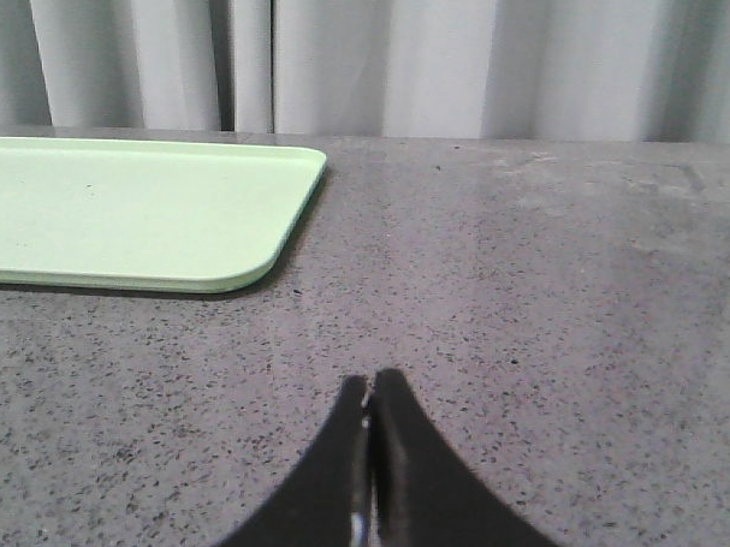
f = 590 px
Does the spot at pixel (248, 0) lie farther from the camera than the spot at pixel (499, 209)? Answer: yes
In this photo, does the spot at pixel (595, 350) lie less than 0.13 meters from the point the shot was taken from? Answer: no
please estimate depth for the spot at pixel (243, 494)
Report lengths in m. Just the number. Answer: 0.20
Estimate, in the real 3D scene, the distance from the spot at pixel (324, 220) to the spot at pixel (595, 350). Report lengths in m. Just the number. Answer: 0.21
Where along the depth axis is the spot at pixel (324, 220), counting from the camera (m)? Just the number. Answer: 0.42
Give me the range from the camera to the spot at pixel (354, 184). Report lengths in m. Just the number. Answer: 0.49
